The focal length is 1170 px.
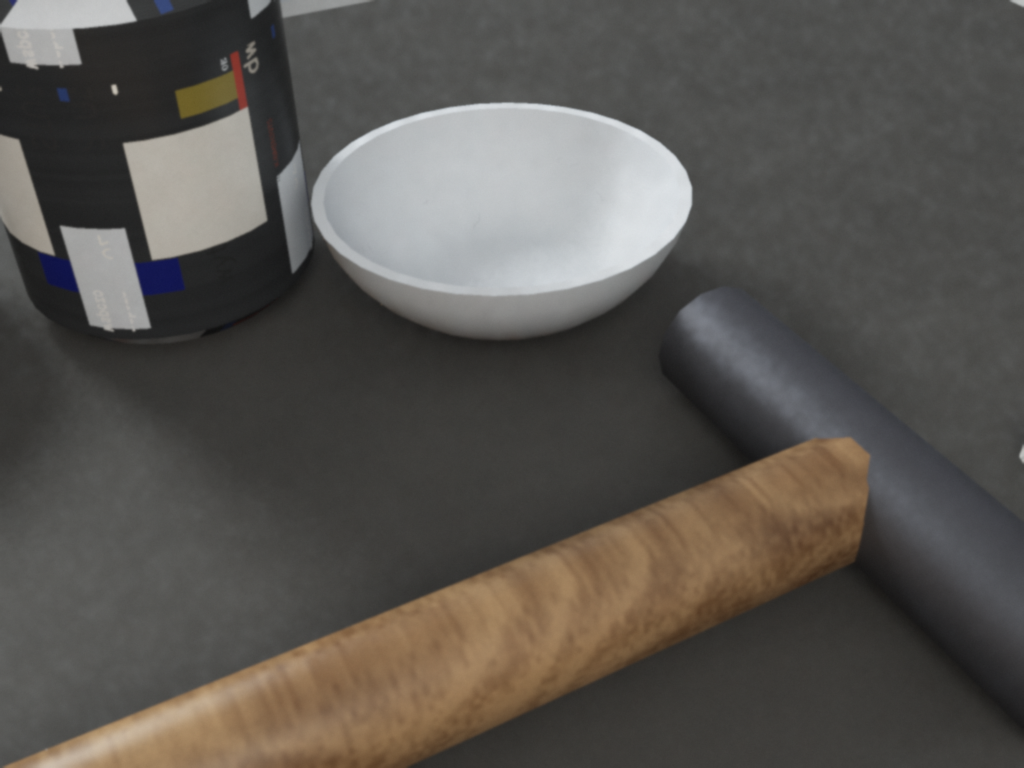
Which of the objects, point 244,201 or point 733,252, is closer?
point 244,201

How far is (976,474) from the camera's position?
0.827ft

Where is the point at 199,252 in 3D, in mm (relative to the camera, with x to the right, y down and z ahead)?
(-73, -31, 274)

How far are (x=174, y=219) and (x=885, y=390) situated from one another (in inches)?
6.66

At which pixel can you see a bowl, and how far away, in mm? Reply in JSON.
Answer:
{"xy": [502, 216], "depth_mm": 327}

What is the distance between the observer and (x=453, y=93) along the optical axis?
0.401 meters

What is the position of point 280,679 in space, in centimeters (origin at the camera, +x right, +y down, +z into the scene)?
(-3.6, 4.6, 18.3)

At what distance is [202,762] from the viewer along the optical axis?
173 millimetres

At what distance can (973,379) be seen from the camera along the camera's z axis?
27.7cm

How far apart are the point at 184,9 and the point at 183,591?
11.9 centimetres

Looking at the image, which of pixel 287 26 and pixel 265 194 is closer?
pixel 265 194

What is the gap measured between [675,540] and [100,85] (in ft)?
0.493

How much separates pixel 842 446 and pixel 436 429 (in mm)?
91

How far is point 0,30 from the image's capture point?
0.237 m

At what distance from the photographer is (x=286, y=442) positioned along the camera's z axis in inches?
10.38

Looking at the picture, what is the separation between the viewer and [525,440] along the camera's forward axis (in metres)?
0.263

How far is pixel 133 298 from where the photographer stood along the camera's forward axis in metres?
0.277

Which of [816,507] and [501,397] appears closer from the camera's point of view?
[816,507]
